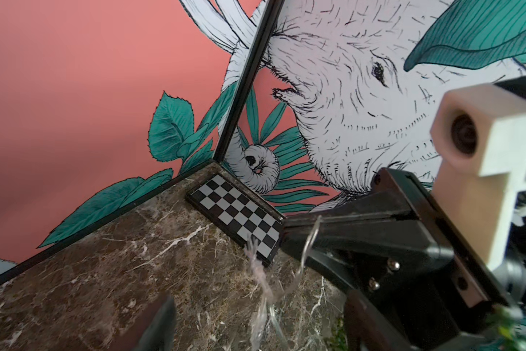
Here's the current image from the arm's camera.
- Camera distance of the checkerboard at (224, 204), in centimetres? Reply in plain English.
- The checkerboard at (224, 204) has a depth from the camera of 69 cm.
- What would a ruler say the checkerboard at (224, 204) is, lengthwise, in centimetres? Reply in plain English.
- The real-world length of the checkerboard at (224, 204) comes to approximately 27 cm.
